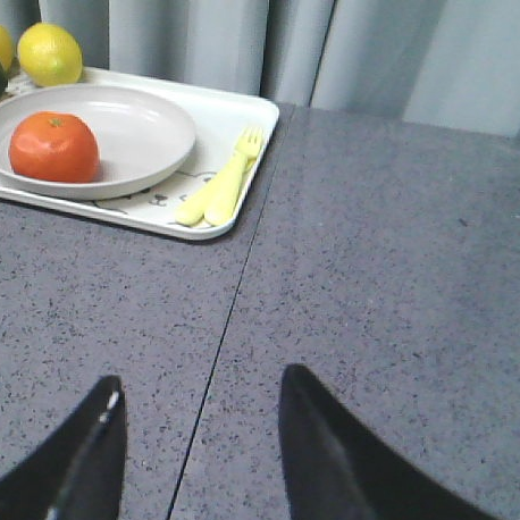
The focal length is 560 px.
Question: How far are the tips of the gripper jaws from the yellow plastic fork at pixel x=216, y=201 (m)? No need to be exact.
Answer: Looks like 0.35 m.

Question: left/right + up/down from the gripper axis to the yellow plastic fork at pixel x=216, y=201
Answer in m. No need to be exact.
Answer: It's 0.01 m to the right and 0.05 m down in the gripper's frame.

